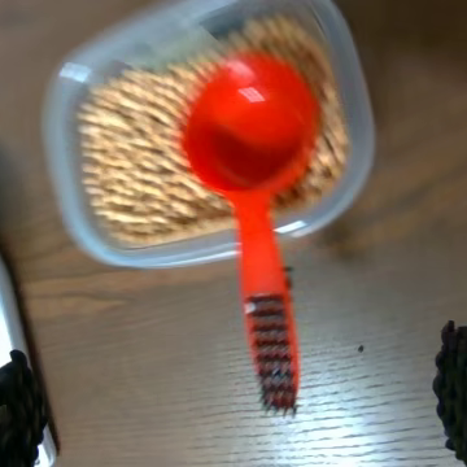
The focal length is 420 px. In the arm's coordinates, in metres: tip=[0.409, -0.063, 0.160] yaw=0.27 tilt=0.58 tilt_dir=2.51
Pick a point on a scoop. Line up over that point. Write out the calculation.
Scoop: at (249, 135)
Going straight down, the gripper lands at: (331, 295)
Gap right in the image ≈ -0.028 m
Gap up in the image ≈ 0.081 m
Image right, in the arm's axes = (cos(yaw), sin(yaw)) = (cos(0.27), sin(0.27)) = (0.964, 0.267)
Image up, in the arm's axes = (-sin(yaw), cos(yaw)) = (-0.267, 0.964)
Move = gap right × image right + gap up × image up = -0.028 × (0.964, 0.267) + 0.081 × (-0.267, 0.964) = (-0.049, 0.071) m
Target = tip + move = (0.409, -0.063) + (-0.049, 0.071) = (0.360, 0.008) m
Distance to move = √((-0.049)² + 0.071²) = 0.086 m
Lined up already (within 0.02 m)? 0.086 ≥ 0.02, so no
